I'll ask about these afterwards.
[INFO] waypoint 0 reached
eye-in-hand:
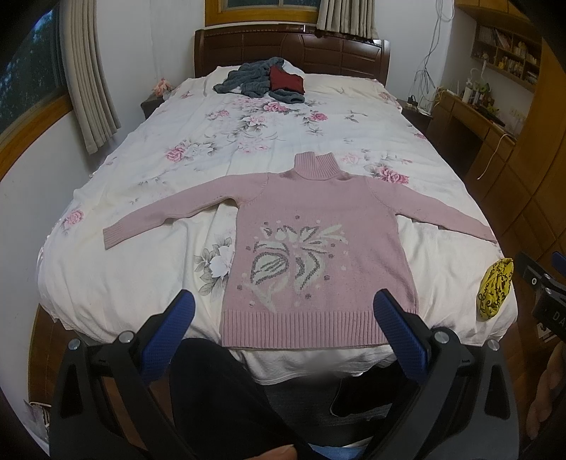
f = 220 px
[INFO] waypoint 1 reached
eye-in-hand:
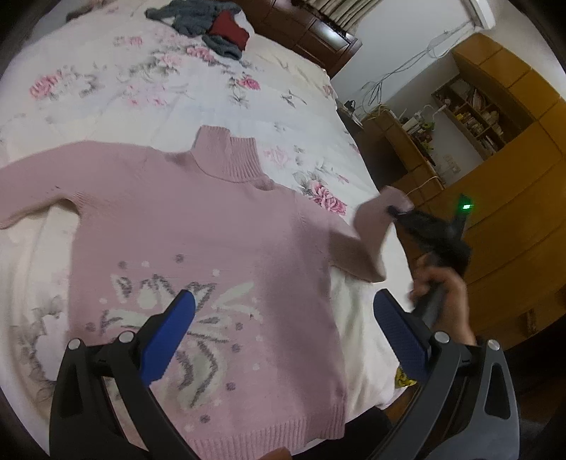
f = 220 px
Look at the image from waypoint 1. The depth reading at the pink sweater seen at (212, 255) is three hundred five millimetres.
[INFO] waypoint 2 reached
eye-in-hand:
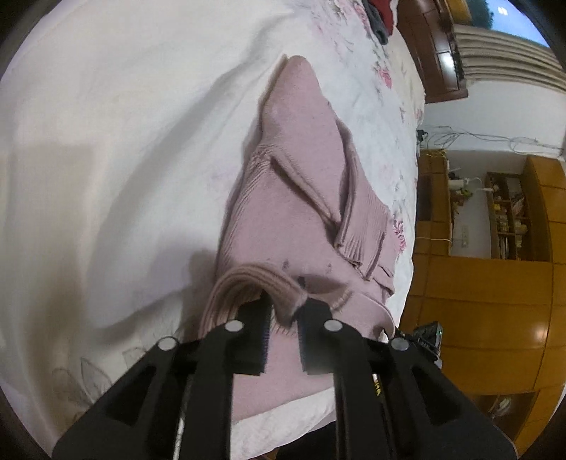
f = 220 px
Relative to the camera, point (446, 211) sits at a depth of one thousand six hundred seventy-four millimetres.
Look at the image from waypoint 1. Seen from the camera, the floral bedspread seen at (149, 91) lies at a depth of three hundred sixty-five millimetres.
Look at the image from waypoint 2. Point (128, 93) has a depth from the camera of eighty-eight millimetres.
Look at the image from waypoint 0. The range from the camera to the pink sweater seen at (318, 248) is five hundred four millimetres.
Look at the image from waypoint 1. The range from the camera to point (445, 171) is one thousand eight hundred fifty-seven millimetres.
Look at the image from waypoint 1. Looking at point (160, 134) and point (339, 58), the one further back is point (339, 58).
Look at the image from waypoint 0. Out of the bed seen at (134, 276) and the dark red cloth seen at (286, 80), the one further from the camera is the dark red cloth.
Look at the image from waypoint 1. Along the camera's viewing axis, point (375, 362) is three hundred ninety-five millimetres out.
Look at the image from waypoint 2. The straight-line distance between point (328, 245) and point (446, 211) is two thousand seventy-three millimetres.
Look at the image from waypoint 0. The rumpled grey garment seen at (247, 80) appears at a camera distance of one thousand one hundred seventy-nine millimetres.
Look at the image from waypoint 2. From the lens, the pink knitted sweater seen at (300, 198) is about two hundred twenty-one millimetres away.
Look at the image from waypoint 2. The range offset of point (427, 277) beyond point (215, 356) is one thousand five hundred twelve millimetres.
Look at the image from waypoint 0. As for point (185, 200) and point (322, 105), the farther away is point (322, 105).
